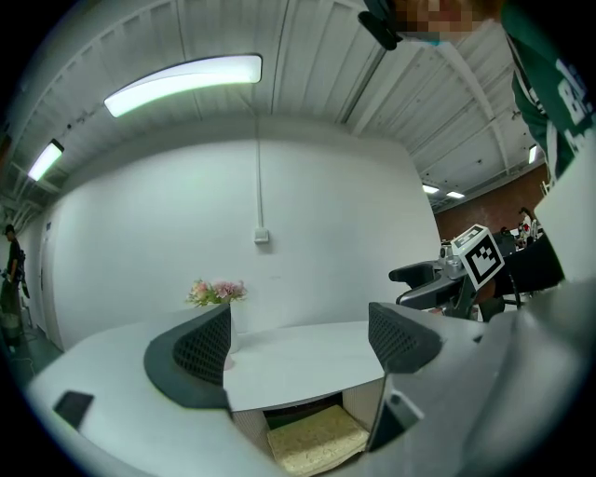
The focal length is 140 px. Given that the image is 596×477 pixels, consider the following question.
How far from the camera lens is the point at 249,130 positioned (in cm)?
105.9

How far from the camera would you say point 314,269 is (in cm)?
90.0

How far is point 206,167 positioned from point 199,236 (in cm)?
54.9

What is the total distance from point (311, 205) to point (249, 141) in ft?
2.588

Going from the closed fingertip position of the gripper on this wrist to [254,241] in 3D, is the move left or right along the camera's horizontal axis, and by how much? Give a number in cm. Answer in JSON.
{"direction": "left", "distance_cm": 29.8}

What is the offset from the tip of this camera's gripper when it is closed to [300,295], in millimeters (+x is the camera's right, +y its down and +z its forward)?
(-10, 321, 733)

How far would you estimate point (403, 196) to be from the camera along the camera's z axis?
4.214 feet

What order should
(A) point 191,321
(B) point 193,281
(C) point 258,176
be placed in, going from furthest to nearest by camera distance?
1. (C) point 258,176
2. (B) point 193,281
3. (A) point 191,321

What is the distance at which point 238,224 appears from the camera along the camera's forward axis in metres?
0.865

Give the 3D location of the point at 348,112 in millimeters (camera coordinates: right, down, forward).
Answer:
(535, -1384, 1218)

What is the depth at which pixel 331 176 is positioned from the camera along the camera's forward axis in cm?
110.7

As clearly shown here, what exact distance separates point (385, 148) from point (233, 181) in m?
1.759

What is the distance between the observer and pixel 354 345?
0.481 meters

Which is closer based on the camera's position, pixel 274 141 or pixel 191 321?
pixel 191 321

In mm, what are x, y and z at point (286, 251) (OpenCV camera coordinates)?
(-91, 95, 891)

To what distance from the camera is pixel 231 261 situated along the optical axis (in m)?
0.805

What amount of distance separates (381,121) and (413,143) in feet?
2.748

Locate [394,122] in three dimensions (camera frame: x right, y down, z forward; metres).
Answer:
(1.210, -1.474, 1.314)

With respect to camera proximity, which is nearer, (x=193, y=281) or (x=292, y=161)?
(x=193, y=281)

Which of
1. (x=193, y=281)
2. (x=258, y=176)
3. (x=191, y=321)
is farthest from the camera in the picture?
(x=258, y=176)

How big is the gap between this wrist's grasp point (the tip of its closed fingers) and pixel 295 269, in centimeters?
78.3

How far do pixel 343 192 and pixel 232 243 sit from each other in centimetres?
91.4

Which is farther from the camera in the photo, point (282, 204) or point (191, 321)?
point (282, 204)

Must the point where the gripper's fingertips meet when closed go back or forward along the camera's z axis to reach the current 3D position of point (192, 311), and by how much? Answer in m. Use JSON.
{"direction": "back", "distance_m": 0.053}

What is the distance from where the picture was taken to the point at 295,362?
42.7 centimetres

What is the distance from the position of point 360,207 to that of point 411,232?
2.099 feet

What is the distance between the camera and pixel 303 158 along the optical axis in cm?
109.3
